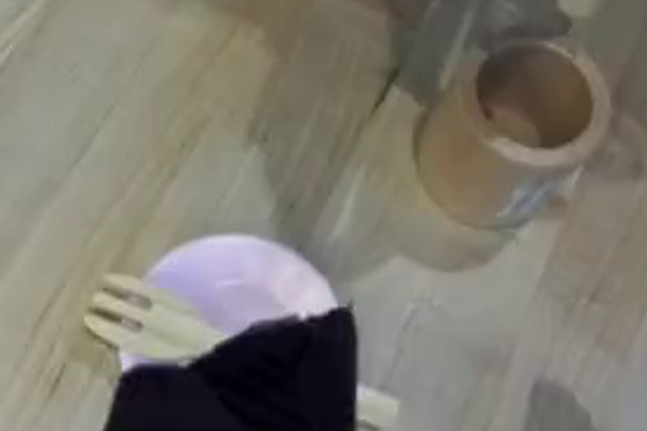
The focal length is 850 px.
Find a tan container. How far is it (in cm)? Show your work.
Pixel: (509, 158)
Edge pixels: (438, 204), (583, 54)
Size in pixels = √((583 − 438)² + (204 − 54)²) = 209 px
True size ≈ 7.8 cm
Distance from the camera = focal length × true size ÷ size in pixels = 850 × 7.8 ÷ 209 = 31.7 cm
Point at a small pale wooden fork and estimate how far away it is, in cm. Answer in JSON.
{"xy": [144, 319], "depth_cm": 29.1}
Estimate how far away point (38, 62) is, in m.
0.337
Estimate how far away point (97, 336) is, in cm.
30.5
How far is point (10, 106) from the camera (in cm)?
32.8
